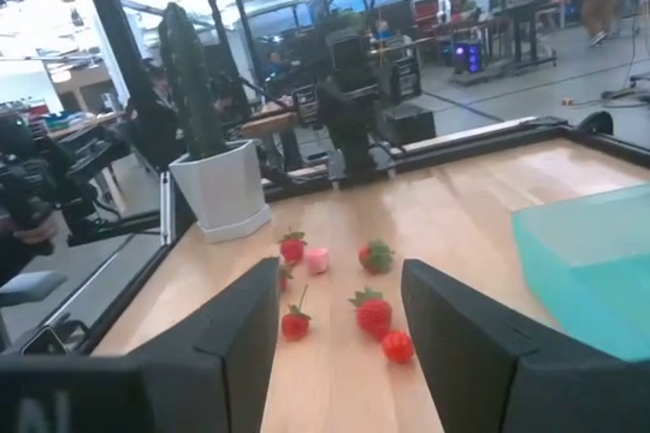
whats the distance to the small red strawberry at (397,347) from the gripper fingers
Tell me briefly.
Answer:
Looks like 22.7 centimetres.
